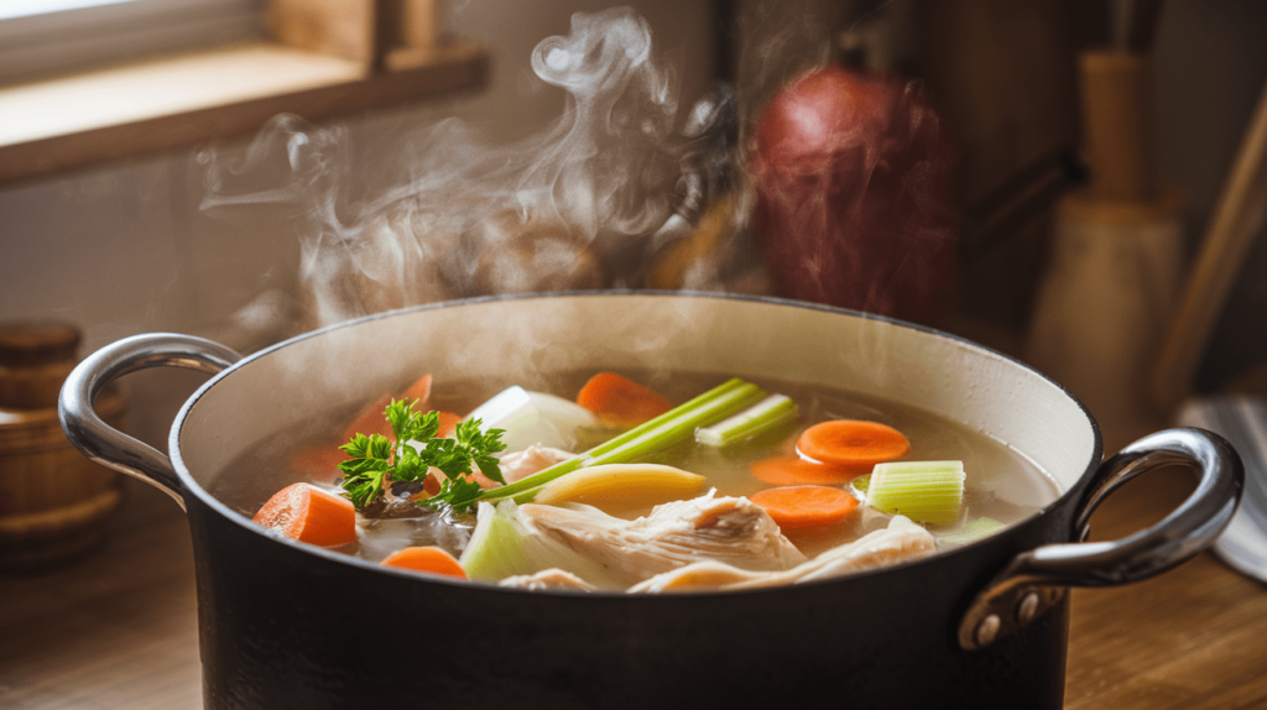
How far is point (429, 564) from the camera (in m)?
0.902
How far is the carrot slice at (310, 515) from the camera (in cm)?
92.7
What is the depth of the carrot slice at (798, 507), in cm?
95.0
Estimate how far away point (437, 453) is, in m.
0.939
